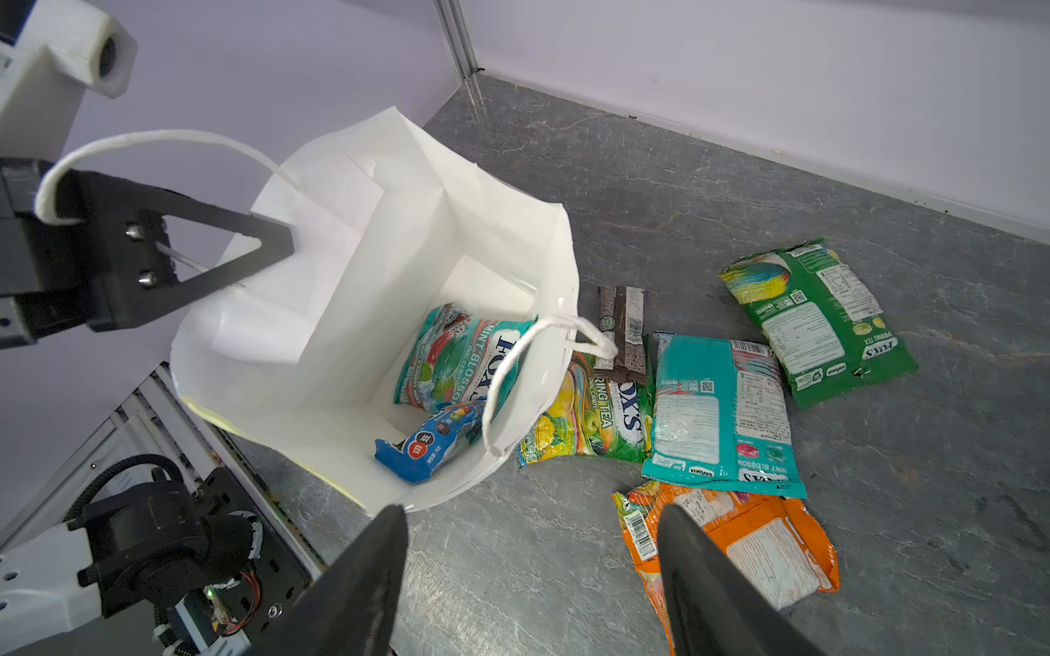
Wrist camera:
Scanning the photo from top to bottom, do you reach the yellow-green packet seen at (591, 414) after the orange packet seen at (739, 545)? -> No
If you rotated the image a full 360 degrees, which side of the yellow-green packet seen at (591, 414) would the green packet seen at (818, 317) be on, right or left? -> Right
If this photo were flipped left to right, would the dark brown bar appear to the left or right of the green packet seen at (818, 317)? -> Right
If the camera had to face the orange packet seen at (739, 545) squarely, which way would it rotate, right or left? -> Right
